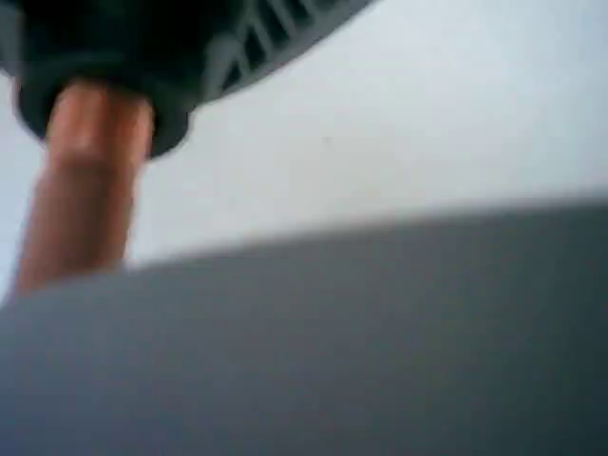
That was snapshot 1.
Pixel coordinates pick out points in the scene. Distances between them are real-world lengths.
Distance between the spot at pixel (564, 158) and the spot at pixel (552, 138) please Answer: 2.1 centimetres.
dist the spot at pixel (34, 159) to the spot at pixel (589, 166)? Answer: 39.4 centimetres.
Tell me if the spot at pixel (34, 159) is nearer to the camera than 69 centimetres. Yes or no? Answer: Yes.
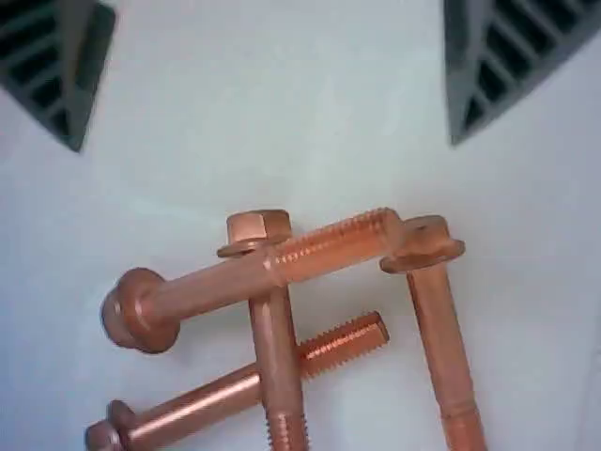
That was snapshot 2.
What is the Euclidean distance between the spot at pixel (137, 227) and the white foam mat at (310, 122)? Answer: 10.7 centimetres.
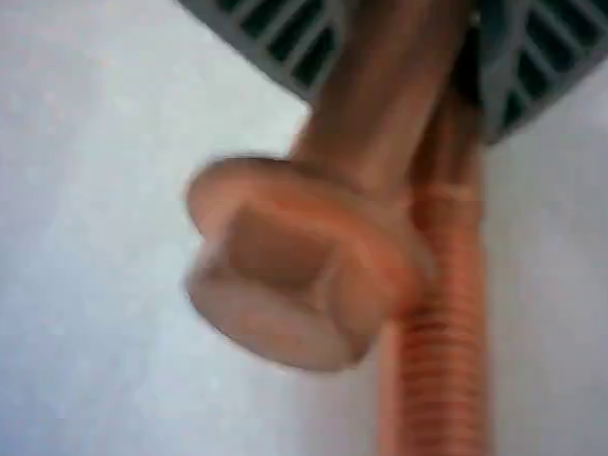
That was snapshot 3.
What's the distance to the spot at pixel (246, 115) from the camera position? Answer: 11.2 centimetres.
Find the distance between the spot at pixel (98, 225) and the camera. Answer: 13.1 centimetres.
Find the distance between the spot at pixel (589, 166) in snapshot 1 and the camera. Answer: 29.2 centimetres.
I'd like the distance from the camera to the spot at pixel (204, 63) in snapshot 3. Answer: 10.5 centimetres.
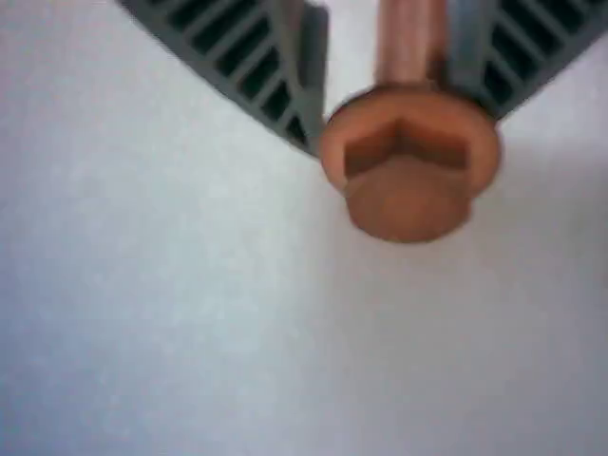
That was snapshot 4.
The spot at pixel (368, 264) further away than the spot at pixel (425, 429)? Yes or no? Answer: No.
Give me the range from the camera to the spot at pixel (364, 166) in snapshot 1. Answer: 30.3 centimetres.
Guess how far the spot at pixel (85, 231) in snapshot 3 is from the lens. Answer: 13.3 centimetres.
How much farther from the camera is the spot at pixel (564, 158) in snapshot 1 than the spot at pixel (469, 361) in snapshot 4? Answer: 12.0 centimetres.
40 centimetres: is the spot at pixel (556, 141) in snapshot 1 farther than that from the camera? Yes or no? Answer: No.
